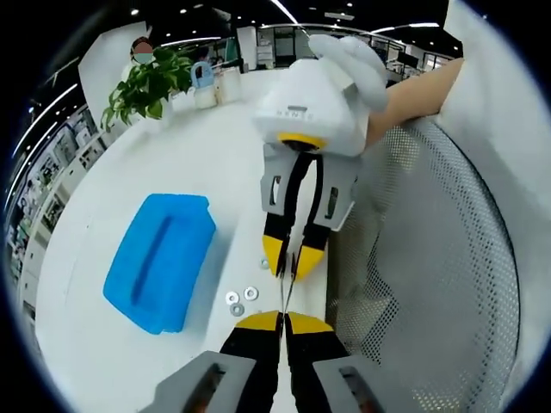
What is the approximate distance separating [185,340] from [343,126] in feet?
0.81

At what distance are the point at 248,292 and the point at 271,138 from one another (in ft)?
0.54

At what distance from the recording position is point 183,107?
64.8 centimetres

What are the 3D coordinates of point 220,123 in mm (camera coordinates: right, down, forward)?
(-194, -295, 453)

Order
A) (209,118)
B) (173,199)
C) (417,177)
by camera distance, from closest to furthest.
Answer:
(417,177)
(173,199)
(209,118)

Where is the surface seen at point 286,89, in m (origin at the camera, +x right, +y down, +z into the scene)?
(0.000, -0.069, 0.075)

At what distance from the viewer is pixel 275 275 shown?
18.9cm

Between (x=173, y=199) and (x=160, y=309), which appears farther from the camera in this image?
(x=173, y=199)

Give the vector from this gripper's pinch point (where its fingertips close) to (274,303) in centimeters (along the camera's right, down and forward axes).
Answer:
(-1.7, 2.8, 6.9)

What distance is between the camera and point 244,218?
24.9 centimetres

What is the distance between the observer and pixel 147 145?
44.8cm

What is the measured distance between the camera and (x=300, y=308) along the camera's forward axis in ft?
0.59

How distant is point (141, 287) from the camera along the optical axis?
186 mm

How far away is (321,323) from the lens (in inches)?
3.48

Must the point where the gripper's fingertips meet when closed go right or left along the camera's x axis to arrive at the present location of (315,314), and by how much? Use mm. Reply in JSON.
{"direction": "right", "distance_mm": 27}

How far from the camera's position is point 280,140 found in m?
0.09

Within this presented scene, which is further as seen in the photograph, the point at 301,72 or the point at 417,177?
the point at 417,177

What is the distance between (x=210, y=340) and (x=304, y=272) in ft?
0.43

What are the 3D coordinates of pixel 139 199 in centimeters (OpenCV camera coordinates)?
(-31.4, -5.2, 29.3)

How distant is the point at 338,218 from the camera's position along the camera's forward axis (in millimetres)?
150

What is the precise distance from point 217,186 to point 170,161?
201mm

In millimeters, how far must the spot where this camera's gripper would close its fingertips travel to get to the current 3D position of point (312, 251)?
62

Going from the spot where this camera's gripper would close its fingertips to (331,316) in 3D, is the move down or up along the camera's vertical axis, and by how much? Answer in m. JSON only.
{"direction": "down", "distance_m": 0.054}

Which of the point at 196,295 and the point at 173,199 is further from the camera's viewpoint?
the point at 173,199

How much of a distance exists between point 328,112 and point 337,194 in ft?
0.27

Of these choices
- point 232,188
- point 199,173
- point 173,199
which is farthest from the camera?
point 199,173

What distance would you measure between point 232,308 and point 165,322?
0.08 metres
